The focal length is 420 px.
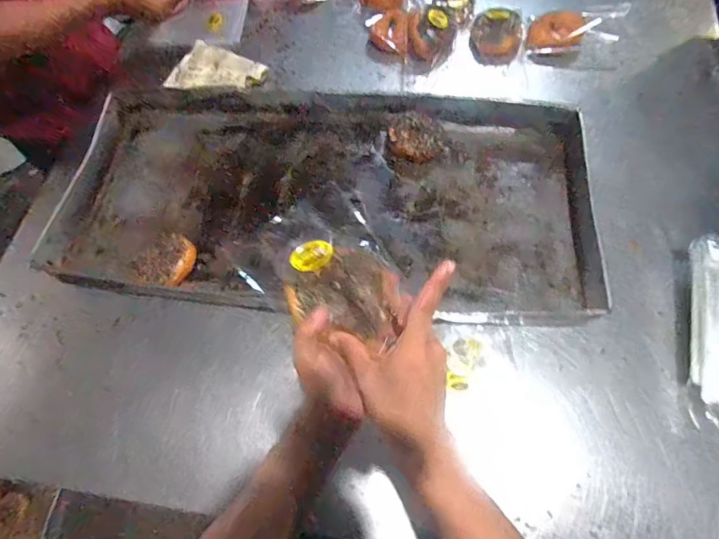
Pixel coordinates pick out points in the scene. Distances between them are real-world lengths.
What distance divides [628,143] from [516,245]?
0.999ft

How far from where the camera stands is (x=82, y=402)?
1.986ft

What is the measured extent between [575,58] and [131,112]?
838 mm

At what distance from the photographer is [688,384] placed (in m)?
0.54

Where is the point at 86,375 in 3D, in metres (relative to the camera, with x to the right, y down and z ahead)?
(-0.399, 0.154, 0.621)

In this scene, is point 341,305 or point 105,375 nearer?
point 341,305

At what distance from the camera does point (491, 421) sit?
0.56 metres

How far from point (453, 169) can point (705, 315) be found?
0.40 meters

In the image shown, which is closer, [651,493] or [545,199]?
[651,493]

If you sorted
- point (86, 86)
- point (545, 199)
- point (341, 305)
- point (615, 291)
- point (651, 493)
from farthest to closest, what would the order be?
point (86, 86) > point (545, 199) > point (615, 291) > point (651, 493) > point (341, 305)

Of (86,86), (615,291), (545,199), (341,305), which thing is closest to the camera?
(341,305)

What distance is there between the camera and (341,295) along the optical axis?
367 mm

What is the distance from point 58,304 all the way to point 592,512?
2.602ft

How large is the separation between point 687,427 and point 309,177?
2.088 feet

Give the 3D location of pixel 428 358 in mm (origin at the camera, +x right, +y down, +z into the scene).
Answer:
(51, 66, 316)

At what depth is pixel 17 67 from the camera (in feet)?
2.07

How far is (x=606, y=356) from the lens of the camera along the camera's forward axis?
57.4 centimetres

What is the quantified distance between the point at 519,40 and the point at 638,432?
71.0cm

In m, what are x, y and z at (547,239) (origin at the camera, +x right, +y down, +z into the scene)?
(0.289, -0.047, 0.648)

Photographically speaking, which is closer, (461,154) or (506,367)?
(506,367)

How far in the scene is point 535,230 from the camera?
2.153 feet

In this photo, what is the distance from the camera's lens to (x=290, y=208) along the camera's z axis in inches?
27.59

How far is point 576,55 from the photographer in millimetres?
803
